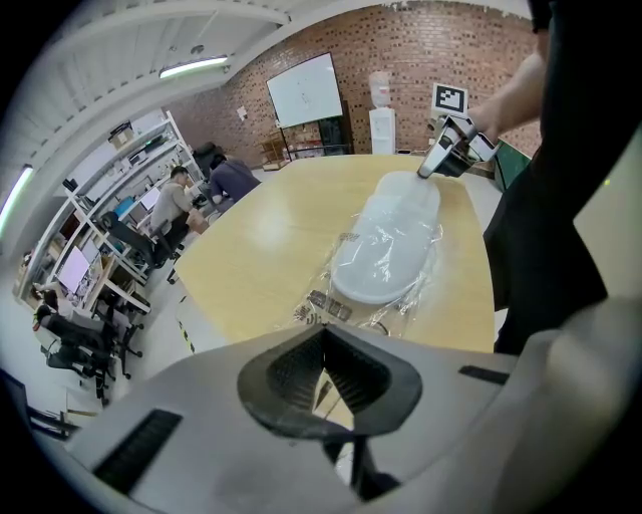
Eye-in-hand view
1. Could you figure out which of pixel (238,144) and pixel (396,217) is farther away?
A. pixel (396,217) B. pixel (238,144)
B
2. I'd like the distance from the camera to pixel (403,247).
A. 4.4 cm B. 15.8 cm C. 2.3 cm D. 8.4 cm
B
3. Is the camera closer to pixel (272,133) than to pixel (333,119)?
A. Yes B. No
B
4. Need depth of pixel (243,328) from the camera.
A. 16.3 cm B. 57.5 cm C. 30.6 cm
A
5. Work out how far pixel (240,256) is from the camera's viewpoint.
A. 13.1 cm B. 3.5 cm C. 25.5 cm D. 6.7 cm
C
